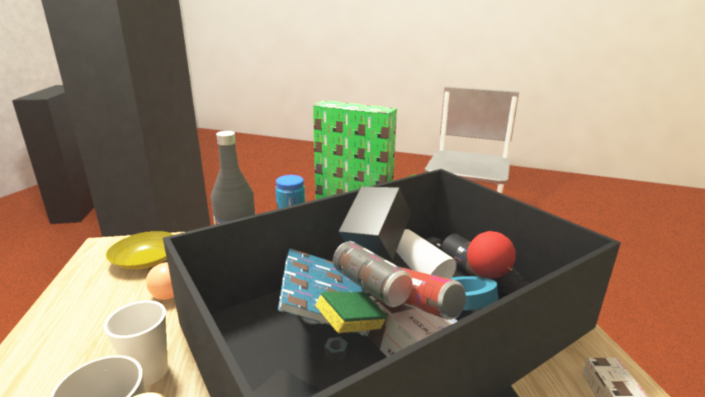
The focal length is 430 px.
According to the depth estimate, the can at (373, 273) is 59.6 cm from the camera.
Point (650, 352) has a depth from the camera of 172.1 cm.
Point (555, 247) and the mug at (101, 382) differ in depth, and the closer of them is the mug at (101, 382).
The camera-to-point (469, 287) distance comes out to 77.3 cm.
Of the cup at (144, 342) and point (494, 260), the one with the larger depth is point (494, 260).
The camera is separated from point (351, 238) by 73.5 cm.
